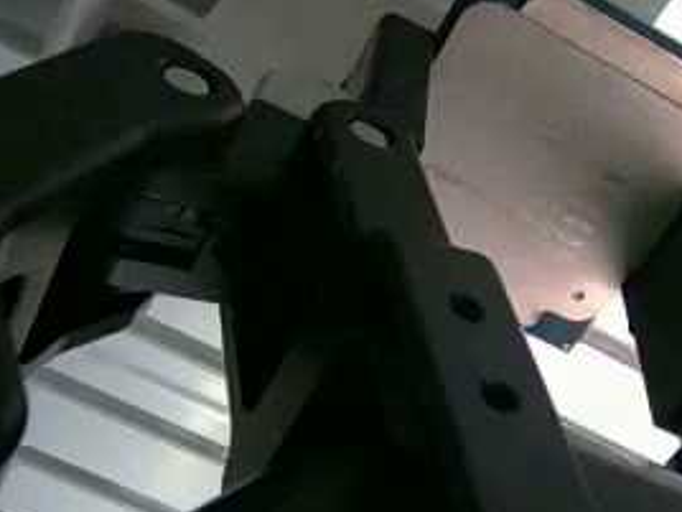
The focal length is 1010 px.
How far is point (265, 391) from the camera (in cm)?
9.8
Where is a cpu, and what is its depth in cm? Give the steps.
Location: (578, 166)
Opposite edges: (431, 69), (666, 226)
Apparent size = sqrt((666 - 431)^2 + (226 - 69)^2) = 283 px
True size: about 4.1 cm
Distance from the camera = focal length * true size / apparent size = 1010 * 4.1 / 283 = 14.6 cm
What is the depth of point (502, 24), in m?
0.134
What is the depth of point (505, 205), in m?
0.146
